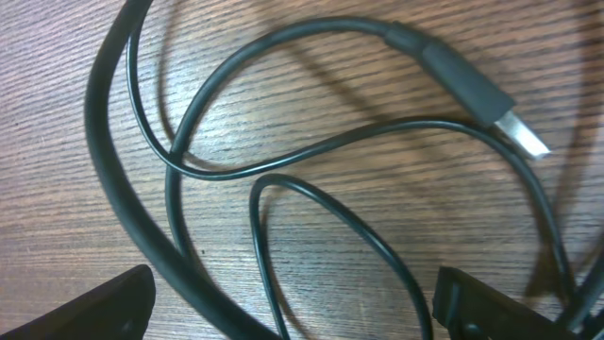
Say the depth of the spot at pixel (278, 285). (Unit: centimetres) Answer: I'd estimate 12.1 cm.
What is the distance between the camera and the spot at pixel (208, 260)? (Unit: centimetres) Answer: I'd estimate 13.0 cm.
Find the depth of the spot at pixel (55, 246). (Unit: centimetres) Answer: Looks like 15.9 cm.
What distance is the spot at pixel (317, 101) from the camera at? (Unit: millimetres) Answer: Estimated at 101 mm.
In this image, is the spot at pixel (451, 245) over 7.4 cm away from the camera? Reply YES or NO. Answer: YES.
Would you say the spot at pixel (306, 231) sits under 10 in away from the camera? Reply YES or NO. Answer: YES.
